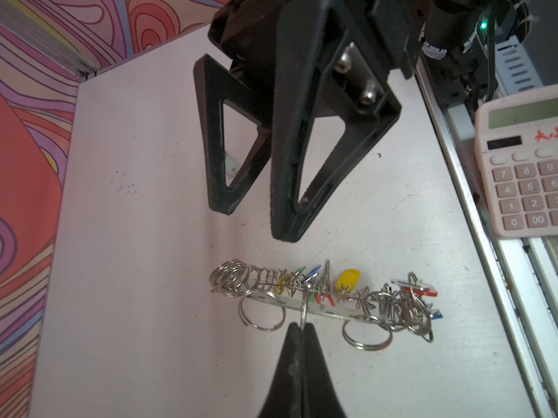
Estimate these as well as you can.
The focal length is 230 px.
**Can you estimate how far the surface at (x=378, y=381) is from the surface at (x=280, y=366), in cm? Tell me briefly.**
Estimated: 26.2 cm.

**The surface at (x=484, y=371) is how far from the camera, in cm? Tell me briefly.**
Approximately 23.0 cm.

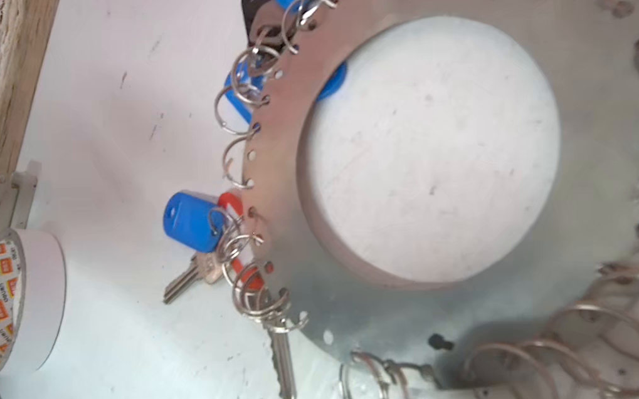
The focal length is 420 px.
**Can you estimate how far the surface at (x=273, y=43) is from the surface at (x=283, y=189), in cm? Tell me briefly.**
Estimated: 5.9 cm.

**The surface at (x=173, y=54) is how far from the camera, in cm? Tell me briefly.**
Approximately 24.1 cm.

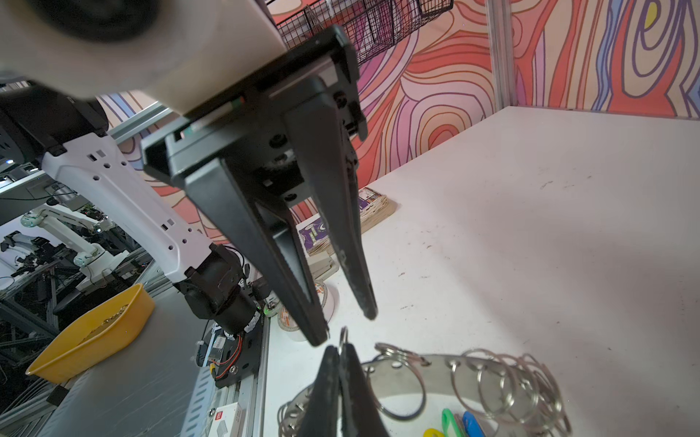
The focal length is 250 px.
**Can you estimate how far the surface at (x=83, y=287) is from the surface at (x=503, y=204), in cm? Tell me briefly.**
Estimated: 140.5 cm.

**The surface at (x=213, y=331) is how far from the camera, in cm? Tell me briefly.**
Approximately 45.7 cm.

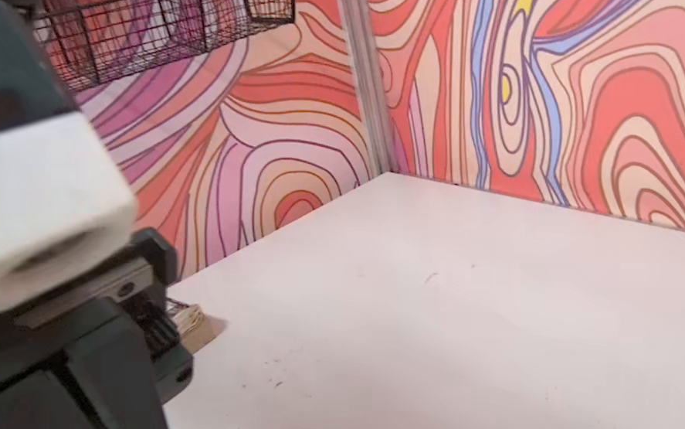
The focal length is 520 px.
**Can you estimate how far the surface at (x=98, y=351) is from the surface at (x=413, y=218), in cm? Tell me briefly.**
Estimated: 59.0 cm.

**The surface at (x=429, y=421) is how far from the camera, in cm? Tell me briefly.**
Approximately 39.2 cm.

